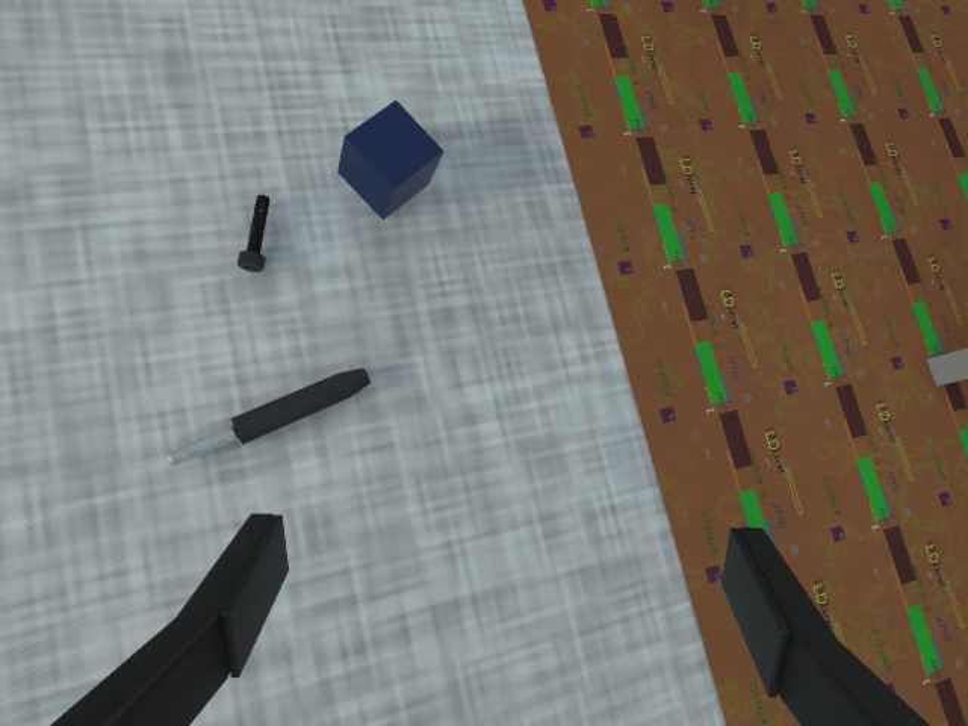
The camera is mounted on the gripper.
Which way must you shift to be aligned with the plug located at (277, 413): left or right? Tell me briefly. Left, that's it.
Which way must you shift to be aligned with the cube located at (389, 159): left or right? Tell me briefly. Left, that's it.
Which way must you shift to be aligned with the bolt located at (256, 238): left or right? Tell me briefly. Left, that's it.
Which way must you shift to be aligned with the point at (99, 338): left or right? Tell me briefly. Left, that's it.
Which way must you shift to be aligned with the point at (587, 699): left or right? Tell me briefly. Right, that's it.
